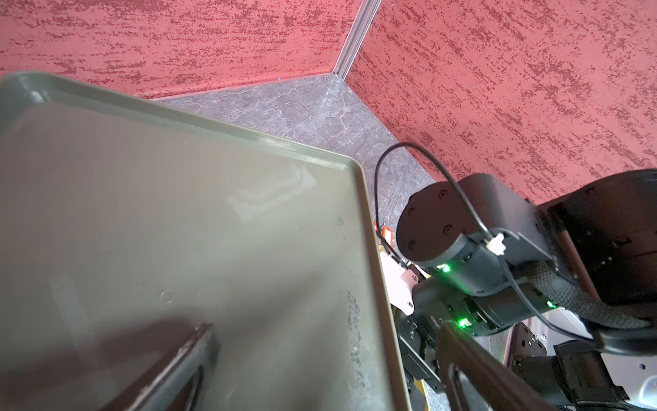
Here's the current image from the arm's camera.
What's the distance from my viewpoint to the spot at <303, 38>? [cm] A rough figure will do. Spell it out.
fifty-six centimetres

What's the distance from my viewpoint to the spot at <493, 41>? [cm] A rough figure will do. Spell it out.
forty-nine centimetres

What's the distance from my viewpoint to the spot at <285, 83>? [cm] A rough figure will do. Spell it out.
fifty-seven centimetres

What's the distance from my viewpoint to the spot at <77, 65>? [cm] A rough figure will do. Spell it out.
thirty-one centimetres

What's the distance from my viewpoint to the spot at <503, 325>? [cm] A rough figure will do. Spell it out.
seventeen centimetres

What's the distance from my viewpoint to the spot at <366, 89>? [cm] A rough figure will do. Spell it out.
seventy-two centimetres

